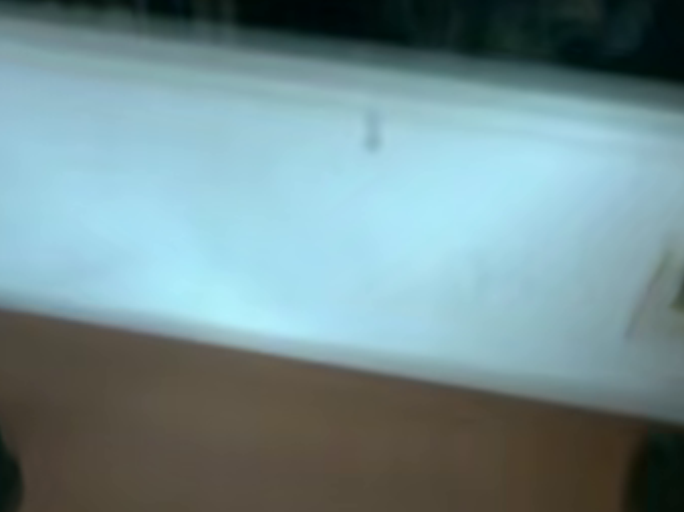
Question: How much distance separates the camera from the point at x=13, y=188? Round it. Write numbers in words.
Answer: Seventy-six centimetres

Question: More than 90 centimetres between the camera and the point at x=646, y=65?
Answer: Nope

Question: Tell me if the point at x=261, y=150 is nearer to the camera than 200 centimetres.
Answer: Yep

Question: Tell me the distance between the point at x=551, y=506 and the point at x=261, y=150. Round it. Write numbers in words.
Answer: Fifty-one centimetres

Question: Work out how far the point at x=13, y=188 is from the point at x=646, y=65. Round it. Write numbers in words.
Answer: Seventy centimetres

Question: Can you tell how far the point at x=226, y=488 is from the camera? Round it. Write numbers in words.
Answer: Seventy-one centimetres

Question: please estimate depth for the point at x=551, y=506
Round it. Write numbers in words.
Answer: Seventy-four centimetres

